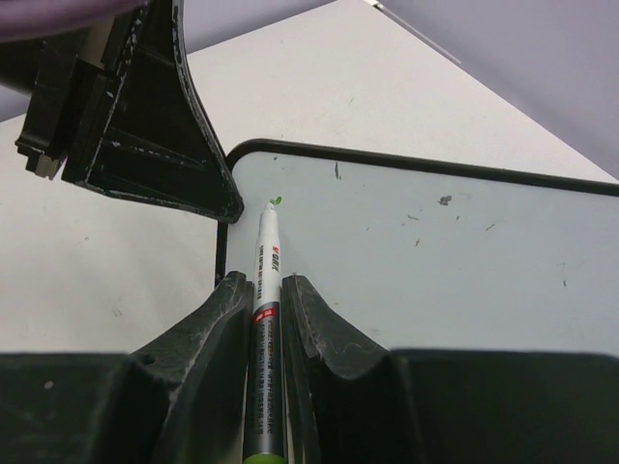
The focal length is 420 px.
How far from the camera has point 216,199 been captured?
0.206 meters

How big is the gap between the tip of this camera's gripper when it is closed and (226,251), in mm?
89

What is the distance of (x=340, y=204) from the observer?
0.219 m

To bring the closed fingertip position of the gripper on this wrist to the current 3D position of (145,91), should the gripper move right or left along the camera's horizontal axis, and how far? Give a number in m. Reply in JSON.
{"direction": "left", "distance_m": 0.050}

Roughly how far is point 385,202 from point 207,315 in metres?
0.141

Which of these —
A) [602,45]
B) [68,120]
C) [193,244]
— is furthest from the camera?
[602,45]

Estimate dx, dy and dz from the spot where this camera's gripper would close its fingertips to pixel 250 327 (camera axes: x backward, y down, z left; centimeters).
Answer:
(2.4, 1.0, 0.2)

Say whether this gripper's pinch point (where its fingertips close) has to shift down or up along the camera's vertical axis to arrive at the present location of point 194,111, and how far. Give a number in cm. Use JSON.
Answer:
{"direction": "up", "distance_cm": 7.0}

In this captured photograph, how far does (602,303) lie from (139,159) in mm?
260

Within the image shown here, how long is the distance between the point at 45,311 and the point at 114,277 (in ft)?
0.207

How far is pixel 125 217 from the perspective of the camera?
409 mm

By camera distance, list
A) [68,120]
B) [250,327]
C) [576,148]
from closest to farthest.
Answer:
[250,327], [68,120], [576,148]

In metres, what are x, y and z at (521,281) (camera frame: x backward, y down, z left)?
(-0.244, 0.028, -0.118)

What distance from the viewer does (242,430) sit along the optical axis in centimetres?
9.7

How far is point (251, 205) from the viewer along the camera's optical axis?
0.218 m

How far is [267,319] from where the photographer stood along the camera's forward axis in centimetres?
12.8

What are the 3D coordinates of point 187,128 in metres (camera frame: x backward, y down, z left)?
(-0.180, -0.045, 0.054)

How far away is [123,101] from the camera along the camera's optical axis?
0.525 ft

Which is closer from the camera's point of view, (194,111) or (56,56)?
(56,56)

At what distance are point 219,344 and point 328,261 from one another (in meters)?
0.159

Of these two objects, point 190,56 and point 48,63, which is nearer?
point 48,63

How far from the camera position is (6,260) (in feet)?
1.199

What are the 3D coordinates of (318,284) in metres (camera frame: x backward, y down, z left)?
(-0.245, 0.031, -0.005)

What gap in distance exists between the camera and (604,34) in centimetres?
50.2

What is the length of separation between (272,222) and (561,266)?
0.539 feet

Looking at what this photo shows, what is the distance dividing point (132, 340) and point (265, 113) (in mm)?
312

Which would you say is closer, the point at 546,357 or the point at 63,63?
the point at 546,357
